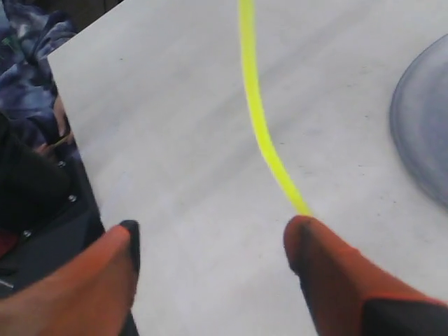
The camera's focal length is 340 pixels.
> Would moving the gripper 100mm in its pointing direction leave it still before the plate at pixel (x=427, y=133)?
Yes
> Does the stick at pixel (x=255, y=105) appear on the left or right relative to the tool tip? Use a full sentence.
With the gripper as reference, the stick at pixel (x=255, y=105) sits to the right.
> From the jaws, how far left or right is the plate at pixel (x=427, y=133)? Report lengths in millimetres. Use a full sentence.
In the left-right direction, the plate at pixel (x=427, y=133) is displaced from the claw by 196mm right.
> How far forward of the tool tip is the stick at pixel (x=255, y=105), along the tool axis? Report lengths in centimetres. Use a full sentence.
Along the tool axis, the stick at pixel (x=255, y=105) sits beyond the tool tip by 34.3cm.
